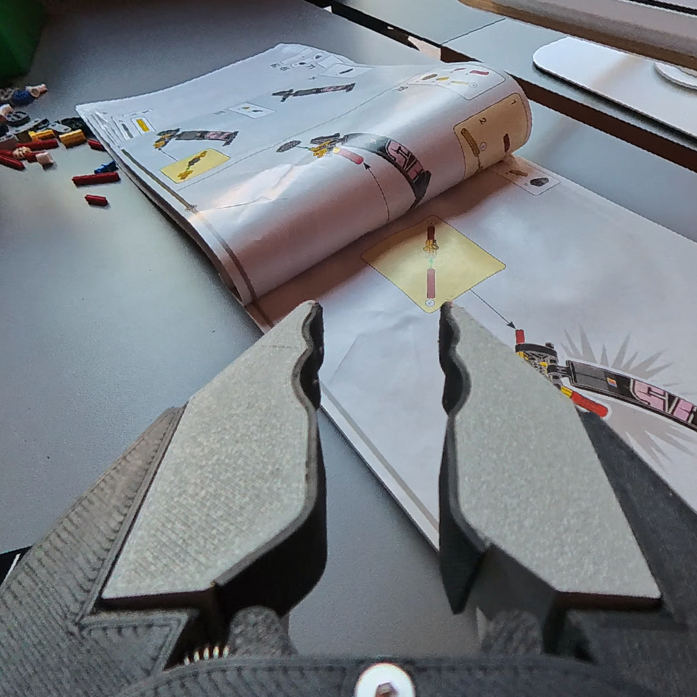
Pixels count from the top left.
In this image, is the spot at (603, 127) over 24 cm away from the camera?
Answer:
yes
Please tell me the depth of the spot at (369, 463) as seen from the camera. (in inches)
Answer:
7.3 in
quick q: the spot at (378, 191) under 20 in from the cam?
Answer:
yes
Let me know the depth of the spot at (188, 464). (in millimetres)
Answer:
83 mm
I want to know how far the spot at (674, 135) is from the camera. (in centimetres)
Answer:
30.0 cm
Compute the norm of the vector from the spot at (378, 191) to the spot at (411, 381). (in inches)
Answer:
4.0 in
